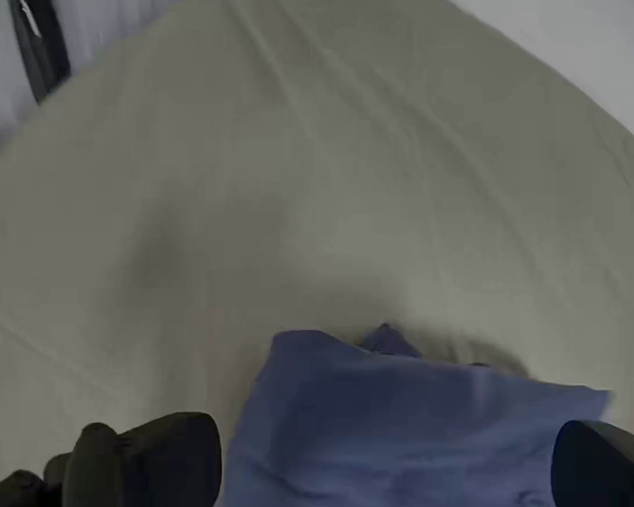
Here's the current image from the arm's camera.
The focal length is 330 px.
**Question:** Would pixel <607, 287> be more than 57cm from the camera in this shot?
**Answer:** No.

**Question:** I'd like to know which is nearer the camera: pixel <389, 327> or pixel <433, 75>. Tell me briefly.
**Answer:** Pixel <389, 327> is nearer the lens.

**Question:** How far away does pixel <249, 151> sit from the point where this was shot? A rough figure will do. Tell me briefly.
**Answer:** Its depth is about 24cm.

